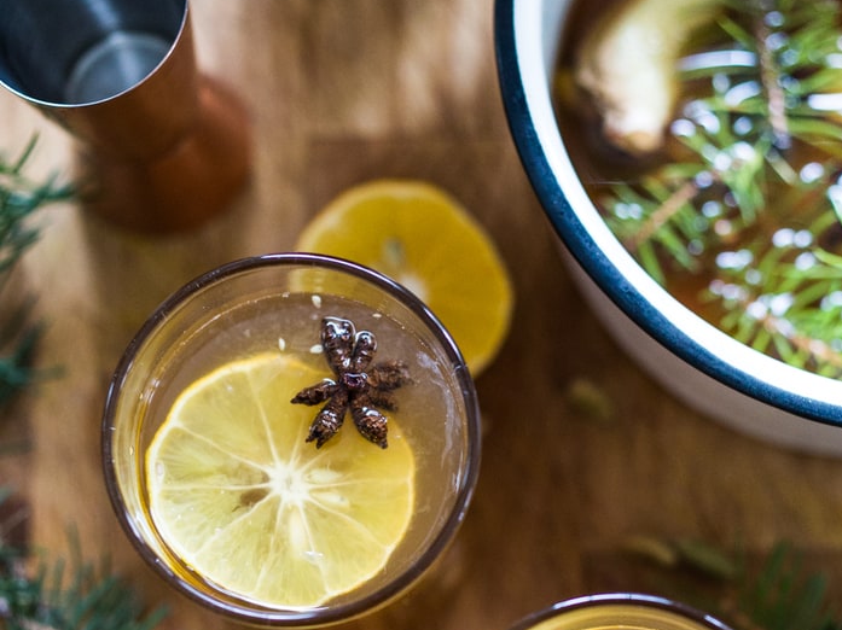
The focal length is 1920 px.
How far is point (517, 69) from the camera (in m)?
0.384
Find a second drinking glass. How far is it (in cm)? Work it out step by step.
Location: (290, 441)
Endpoints: (106, 471), (476, 409)
Span in pixels = sqrt((476 - 106)^2 + (471 - 409)^2) = 375 px
Actual span ≈ 7.8 cm
Depth = focal length * actual span / span in pixels = 1920 * 7.8 / 375 = 39.9 cm
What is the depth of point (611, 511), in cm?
45.3
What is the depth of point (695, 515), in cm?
45.3
